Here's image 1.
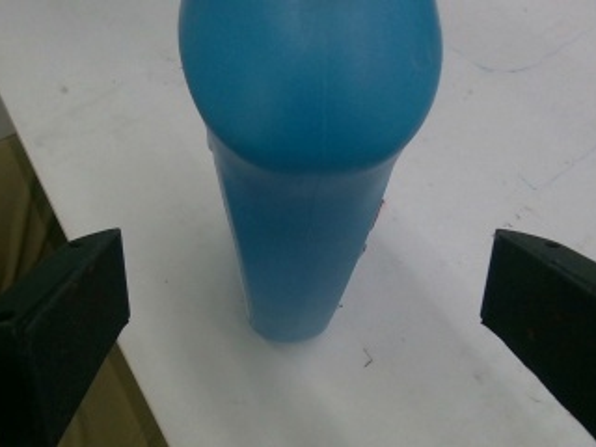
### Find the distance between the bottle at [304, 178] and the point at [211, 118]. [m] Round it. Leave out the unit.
0.02

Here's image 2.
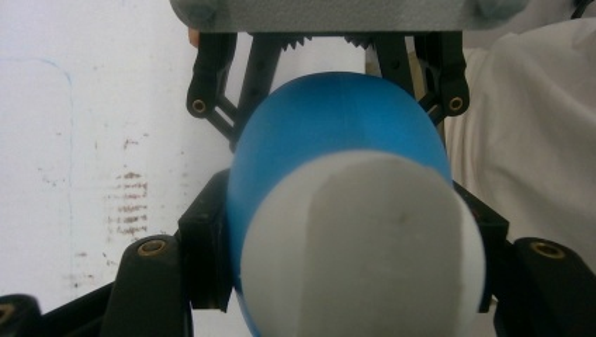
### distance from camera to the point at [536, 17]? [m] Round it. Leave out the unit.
0.88

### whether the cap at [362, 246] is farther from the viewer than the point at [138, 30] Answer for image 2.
no

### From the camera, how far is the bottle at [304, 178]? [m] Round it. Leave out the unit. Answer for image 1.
0.08

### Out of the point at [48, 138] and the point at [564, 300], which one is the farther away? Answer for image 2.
point at [48, 138]

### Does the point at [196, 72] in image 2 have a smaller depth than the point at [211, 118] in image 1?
no

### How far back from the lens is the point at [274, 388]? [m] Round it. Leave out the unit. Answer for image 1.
0.20

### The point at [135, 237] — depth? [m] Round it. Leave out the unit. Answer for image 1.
0.23

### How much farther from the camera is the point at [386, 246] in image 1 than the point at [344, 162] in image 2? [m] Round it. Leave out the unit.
0.18

